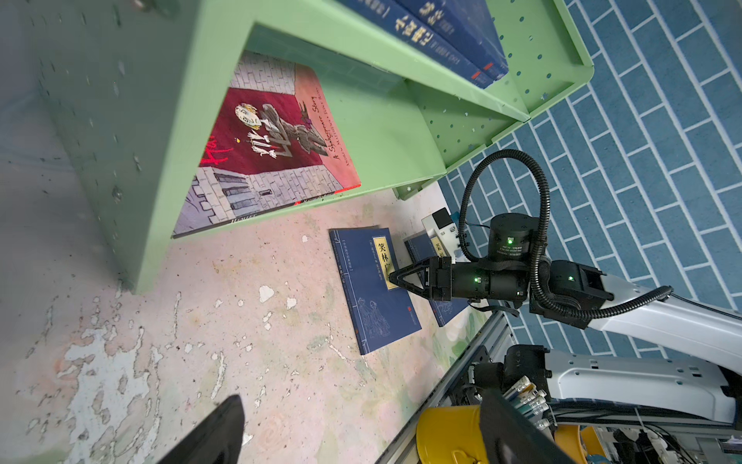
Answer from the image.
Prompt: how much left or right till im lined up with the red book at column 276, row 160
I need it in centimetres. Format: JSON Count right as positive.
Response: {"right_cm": -7.1}

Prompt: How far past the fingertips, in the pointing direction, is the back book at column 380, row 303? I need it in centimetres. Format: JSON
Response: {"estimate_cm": 29.6}

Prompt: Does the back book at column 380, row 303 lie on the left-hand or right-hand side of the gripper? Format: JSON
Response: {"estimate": "right"}

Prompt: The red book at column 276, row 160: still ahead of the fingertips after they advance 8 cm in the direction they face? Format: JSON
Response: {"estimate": true}

